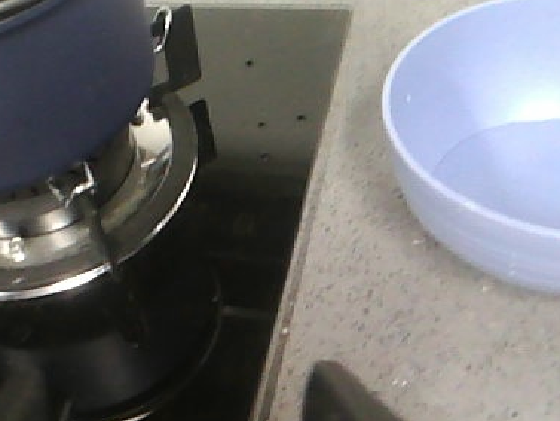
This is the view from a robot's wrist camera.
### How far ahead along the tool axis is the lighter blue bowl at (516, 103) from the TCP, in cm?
About 24.9 cm, forward only.

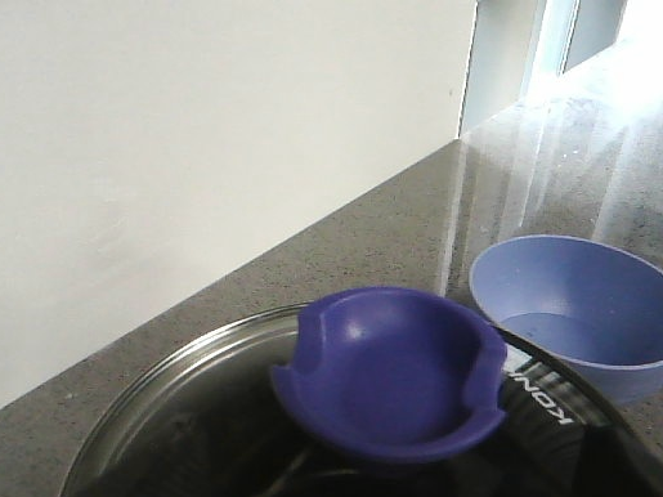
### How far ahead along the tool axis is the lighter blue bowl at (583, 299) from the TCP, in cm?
About 34.7 cm, forward only.

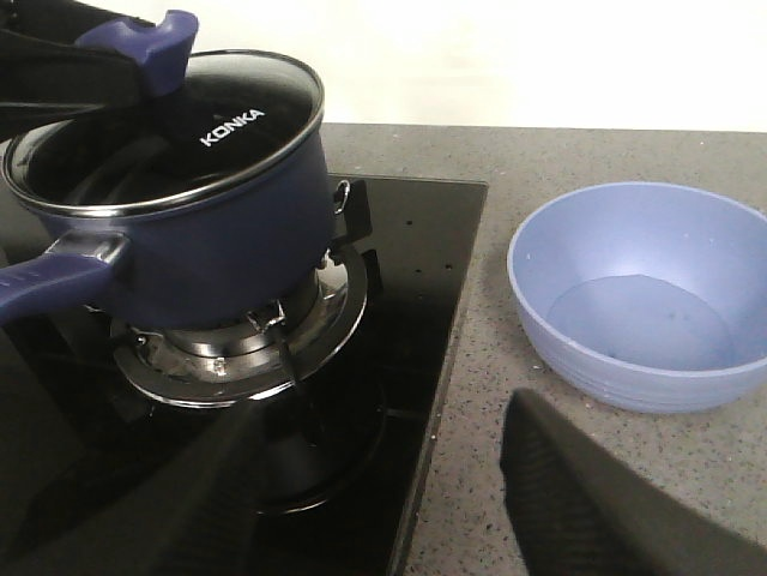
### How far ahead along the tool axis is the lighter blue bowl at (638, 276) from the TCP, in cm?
About 24.9 cm, forward only.

